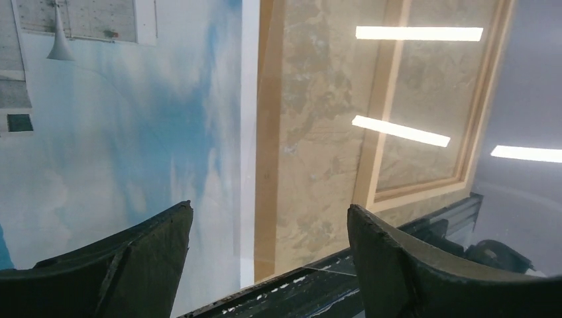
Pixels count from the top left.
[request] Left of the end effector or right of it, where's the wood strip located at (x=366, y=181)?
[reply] Right
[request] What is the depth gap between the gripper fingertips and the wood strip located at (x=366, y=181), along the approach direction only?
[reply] 13.0 centimetres
